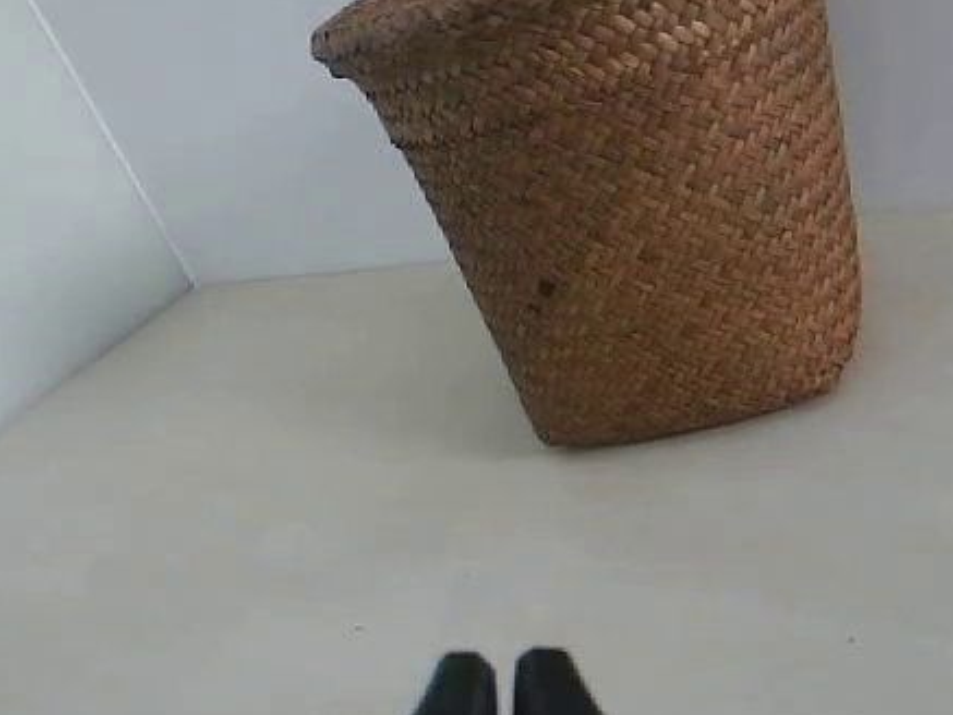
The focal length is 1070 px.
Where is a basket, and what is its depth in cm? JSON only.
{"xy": [618, 134], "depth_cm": 45.5}
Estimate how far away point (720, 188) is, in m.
0.47
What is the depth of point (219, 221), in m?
1.09
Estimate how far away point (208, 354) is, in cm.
98.7
